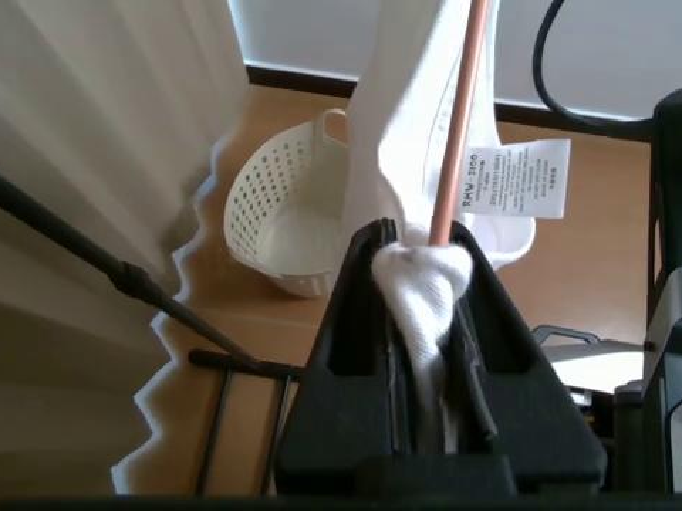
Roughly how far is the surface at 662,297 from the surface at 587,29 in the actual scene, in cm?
101.0 centimetres
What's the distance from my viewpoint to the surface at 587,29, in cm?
113.4 centimetres
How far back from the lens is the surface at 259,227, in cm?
136.3 centimetres
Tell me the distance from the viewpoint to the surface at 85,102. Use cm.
75.7 centimetres
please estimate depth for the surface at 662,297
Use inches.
16.4 inches
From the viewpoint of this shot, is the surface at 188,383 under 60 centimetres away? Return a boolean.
false
